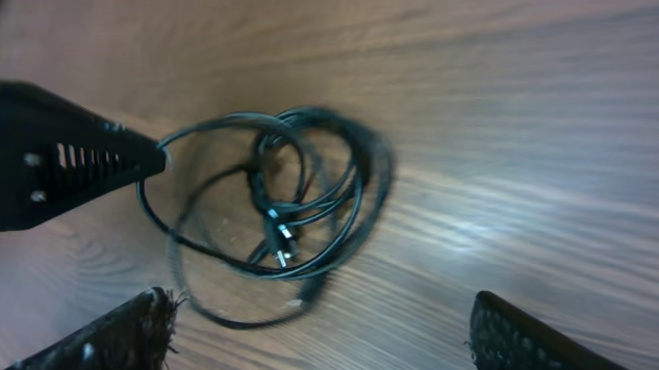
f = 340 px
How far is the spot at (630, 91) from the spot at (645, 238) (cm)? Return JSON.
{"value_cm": 8.3}
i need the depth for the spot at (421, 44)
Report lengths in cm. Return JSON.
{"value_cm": 25.5}
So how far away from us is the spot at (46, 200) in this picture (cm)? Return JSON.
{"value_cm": 17.7}
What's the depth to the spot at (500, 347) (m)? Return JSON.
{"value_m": 0.082}
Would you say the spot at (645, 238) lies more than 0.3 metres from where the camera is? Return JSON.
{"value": false}
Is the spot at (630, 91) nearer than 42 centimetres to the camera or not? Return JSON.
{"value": true}
